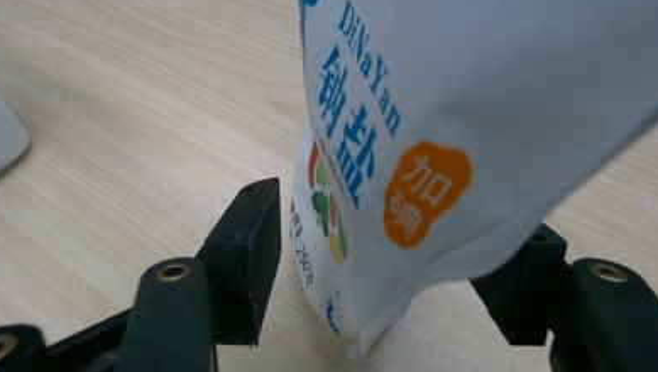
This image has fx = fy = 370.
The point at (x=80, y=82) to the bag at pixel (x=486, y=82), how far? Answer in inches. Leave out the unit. 10.0
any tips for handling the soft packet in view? grip gently, don't puncture it
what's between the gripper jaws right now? a white bag with blue lettering
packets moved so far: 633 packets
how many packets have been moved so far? 633 packets
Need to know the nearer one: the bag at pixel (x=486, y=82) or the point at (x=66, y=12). bag at pixel (x=486, y=82)
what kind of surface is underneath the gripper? a light wood-grain tabletop
